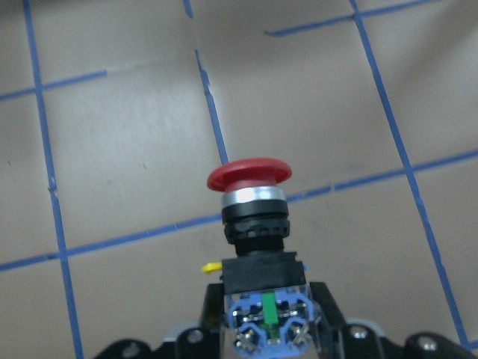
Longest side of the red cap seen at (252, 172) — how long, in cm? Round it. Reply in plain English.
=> Probably 4 cm.
